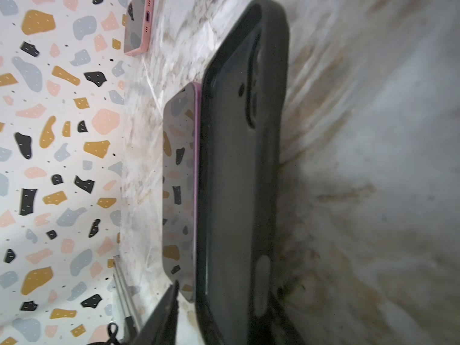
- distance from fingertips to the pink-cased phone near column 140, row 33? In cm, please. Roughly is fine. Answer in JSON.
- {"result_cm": 33}
